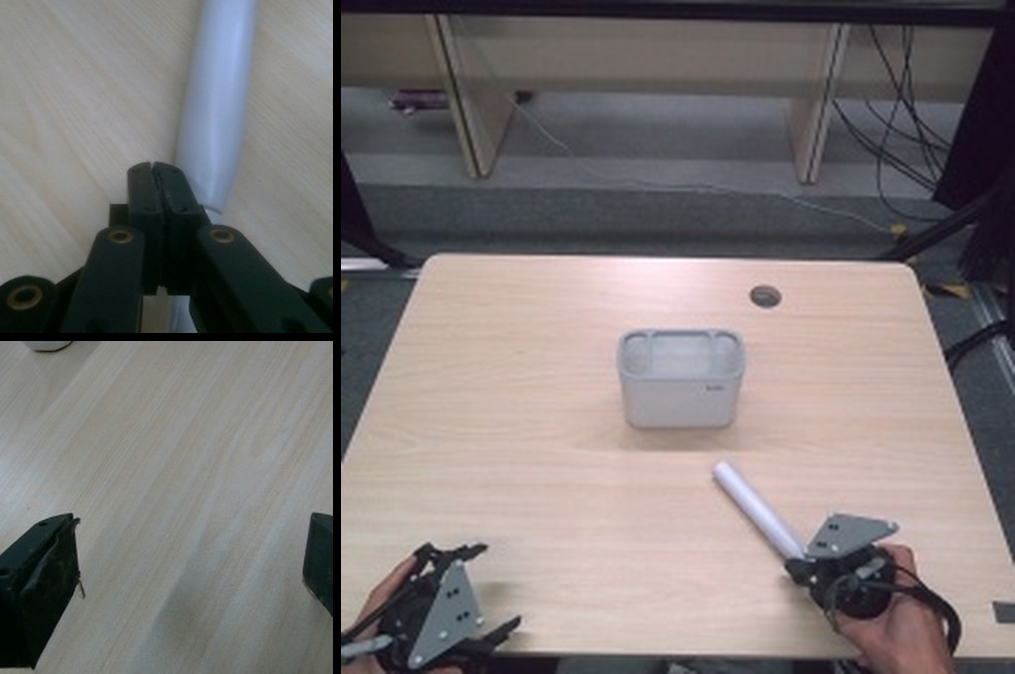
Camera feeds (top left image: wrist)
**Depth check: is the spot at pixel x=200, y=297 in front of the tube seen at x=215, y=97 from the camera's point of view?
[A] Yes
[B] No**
A

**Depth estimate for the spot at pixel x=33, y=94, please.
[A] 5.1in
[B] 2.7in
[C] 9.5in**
A

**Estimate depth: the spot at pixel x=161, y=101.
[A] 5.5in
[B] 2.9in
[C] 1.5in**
A

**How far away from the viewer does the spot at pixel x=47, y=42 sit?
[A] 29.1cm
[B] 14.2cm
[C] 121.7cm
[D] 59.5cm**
B

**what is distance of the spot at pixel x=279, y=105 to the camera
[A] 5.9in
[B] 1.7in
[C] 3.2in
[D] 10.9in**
A

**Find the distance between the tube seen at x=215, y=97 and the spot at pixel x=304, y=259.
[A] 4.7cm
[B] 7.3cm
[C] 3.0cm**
B

